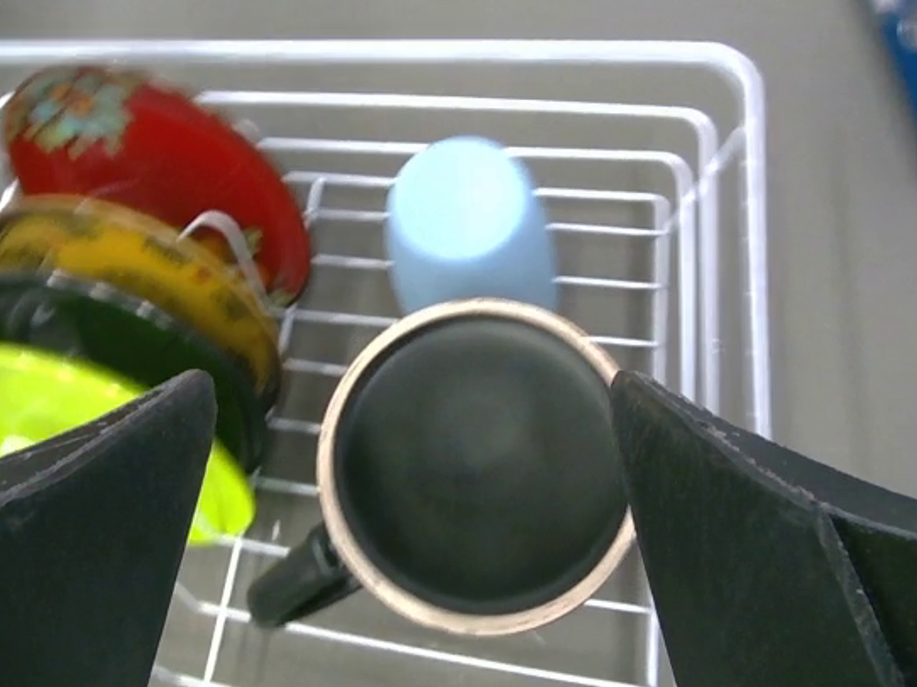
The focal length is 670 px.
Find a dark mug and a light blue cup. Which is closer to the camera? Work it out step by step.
Dark mug: pixel (474, 500), depth ~ 20.2 cm
Light blue cup: pixel (467, 222), depth ~ 24.1 cm
Comparison: 20.2 < 24.1
Answer: dark mug
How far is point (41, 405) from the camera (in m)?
0.259
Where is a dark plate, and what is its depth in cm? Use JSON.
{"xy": [58, 313], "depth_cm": 25.9}
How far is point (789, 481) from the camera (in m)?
0.085
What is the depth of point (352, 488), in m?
0.206
